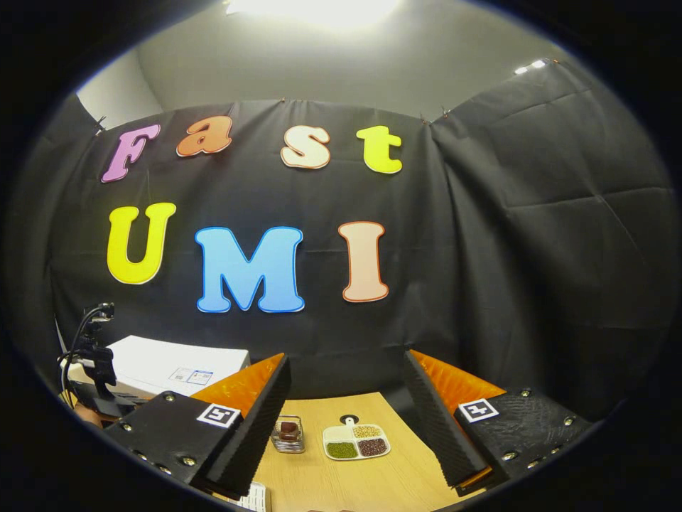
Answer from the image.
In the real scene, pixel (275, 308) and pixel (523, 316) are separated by 74.3 cm, point to point.
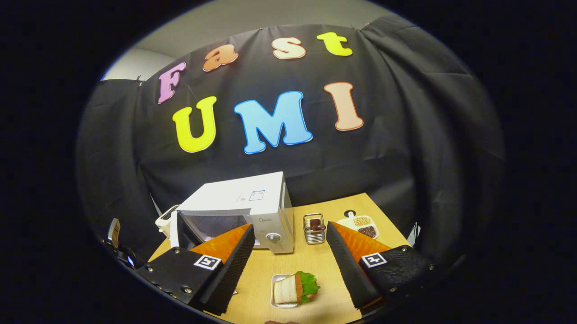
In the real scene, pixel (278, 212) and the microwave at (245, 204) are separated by 10.8 cm, point to point.
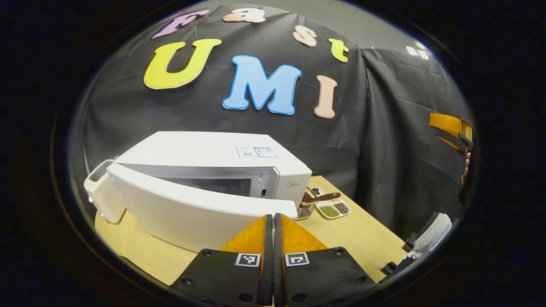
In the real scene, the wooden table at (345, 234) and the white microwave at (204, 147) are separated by 56.9 cm, point to point.
